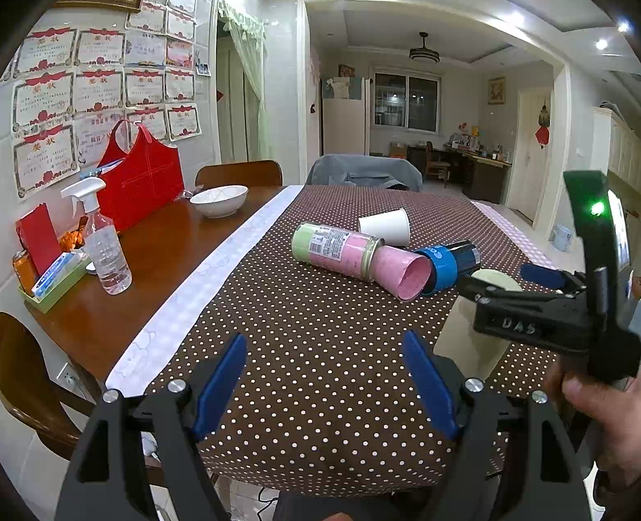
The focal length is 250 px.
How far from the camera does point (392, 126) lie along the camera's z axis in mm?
4329

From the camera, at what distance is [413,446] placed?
0.509 ft

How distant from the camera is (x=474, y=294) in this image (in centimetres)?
17.0

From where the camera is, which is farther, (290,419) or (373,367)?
(373,367)

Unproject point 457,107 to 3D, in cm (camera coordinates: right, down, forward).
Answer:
(269.7, -307.2, 379.7)

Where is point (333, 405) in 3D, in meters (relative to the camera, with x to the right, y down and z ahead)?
(0.012, 0.129, 0.199)

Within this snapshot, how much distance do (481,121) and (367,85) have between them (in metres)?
2.507

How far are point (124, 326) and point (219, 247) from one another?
0.241 m

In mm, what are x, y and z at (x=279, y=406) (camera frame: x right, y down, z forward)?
(-38, 131, 197)

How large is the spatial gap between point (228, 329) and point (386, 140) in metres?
5.072

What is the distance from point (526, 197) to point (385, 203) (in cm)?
382.2

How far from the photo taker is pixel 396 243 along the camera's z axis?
0.437 metres

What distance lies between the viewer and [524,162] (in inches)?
108.01

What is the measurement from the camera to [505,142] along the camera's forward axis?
2993mm

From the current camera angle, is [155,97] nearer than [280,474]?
No

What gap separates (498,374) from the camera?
20.9cm

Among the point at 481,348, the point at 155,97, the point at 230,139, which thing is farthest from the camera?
the point at 230,139

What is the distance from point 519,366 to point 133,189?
99.7cm

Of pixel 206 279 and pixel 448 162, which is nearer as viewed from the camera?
pixel 206 279

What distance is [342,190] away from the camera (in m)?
0.806

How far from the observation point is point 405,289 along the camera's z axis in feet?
1.075

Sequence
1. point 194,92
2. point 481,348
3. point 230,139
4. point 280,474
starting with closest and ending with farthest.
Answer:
point 280,474, point 481,348, point 194,92, point 230,139

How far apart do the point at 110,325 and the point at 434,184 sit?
4.499 meters
